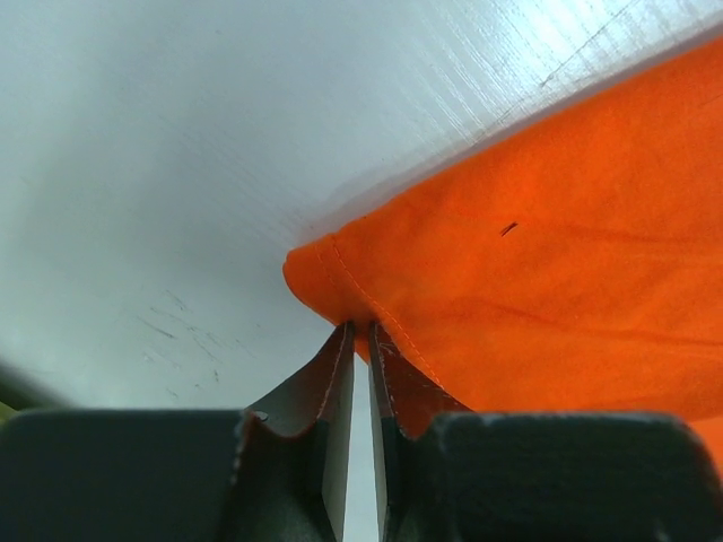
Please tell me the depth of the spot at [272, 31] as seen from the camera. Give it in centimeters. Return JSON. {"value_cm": 11.8}
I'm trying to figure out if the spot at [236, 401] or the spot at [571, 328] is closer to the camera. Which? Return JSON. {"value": "spot at [571, 328]"}
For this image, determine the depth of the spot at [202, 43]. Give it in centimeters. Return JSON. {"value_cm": 12.3}
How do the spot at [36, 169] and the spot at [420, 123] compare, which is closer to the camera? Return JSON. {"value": "spot at [420, 123]"}
